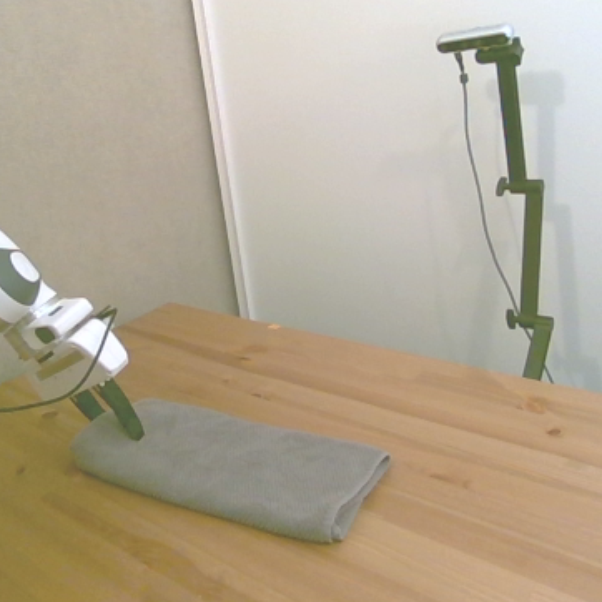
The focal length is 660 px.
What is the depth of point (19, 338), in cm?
85.1
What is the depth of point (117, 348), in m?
0.843
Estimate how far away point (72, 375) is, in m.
0.877
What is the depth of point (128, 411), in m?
0.888
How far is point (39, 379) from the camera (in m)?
0.932
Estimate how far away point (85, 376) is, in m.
0.862
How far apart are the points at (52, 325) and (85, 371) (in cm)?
8.0
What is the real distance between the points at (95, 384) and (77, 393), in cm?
6.2
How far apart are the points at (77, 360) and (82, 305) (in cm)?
7.2
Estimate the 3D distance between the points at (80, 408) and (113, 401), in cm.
8.2
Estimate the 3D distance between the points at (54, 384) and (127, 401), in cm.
11.2
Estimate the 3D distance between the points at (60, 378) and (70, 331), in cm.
10.1
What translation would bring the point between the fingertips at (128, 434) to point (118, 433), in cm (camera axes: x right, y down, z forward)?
-1.8, 0.4, 1.9
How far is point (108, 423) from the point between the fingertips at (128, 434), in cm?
3.7
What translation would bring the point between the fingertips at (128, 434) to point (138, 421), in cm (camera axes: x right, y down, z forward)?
1.8, -2.5, -2.1
